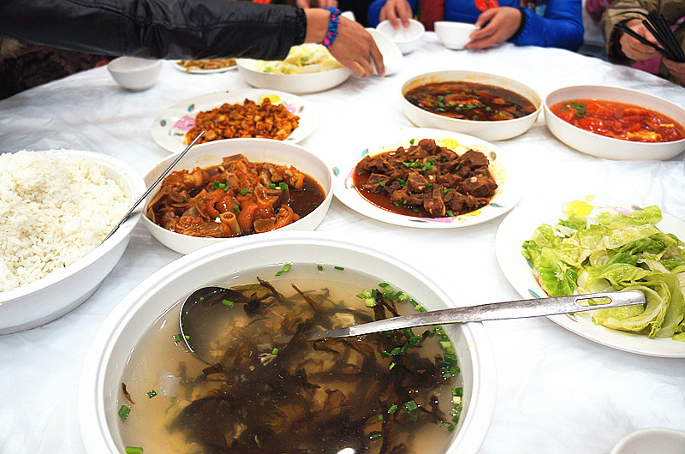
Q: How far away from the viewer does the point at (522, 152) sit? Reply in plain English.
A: Depth: 683 mm.
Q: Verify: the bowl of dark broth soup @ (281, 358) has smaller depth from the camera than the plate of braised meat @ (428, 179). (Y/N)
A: Y.
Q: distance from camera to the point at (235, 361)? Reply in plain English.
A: 400 mm.
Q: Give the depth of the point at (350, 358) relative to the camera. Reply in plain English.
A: It's roughly 401 mm from the lens.
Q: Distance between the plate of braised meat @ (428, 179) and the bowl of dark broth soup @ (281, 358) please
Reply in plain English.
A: Close to 279 mm.
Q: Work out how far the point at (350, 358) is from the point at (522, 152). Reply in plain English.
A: Approximately 404 mm.
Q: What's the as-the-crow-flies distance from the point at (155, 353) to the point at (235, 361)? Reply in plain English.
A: I get 61 mm.
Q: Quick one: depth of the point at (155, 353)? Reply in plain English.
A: About 406 mm.
